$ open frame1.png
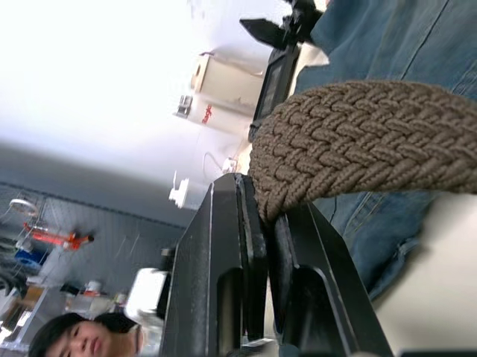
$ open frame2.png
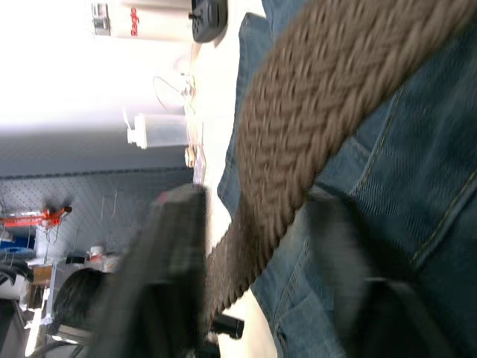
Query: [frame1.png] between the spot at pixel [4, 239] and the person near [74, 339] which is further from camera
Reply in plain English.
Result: Between the person near [74, 339] and the spot at pixel [4, 239], the one that lies farther from the camera is the spot at pixel [4, 239].
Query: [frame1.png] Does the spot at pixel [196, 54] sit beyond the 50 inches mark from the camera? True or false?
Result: False
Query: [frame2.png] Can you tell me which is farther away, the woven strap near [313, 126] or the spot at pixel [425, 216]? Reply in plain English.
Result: Of the woven strap near [313, 126] and the spot at pixel [425, 216], the camera is farther from the spot at pixel [425, 216].
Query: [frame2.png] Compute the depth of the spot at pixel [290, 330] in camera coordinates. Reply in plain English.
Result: The camera depth at the spot at pixel [290, 330] is 9.7 inches.
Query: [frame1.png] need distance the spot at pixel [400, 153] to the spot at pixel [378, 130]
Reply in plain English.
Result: Straight-line distance, the spot at pixel [400, 153] to the spot at pixel [378, 130]: 0.3 inches.
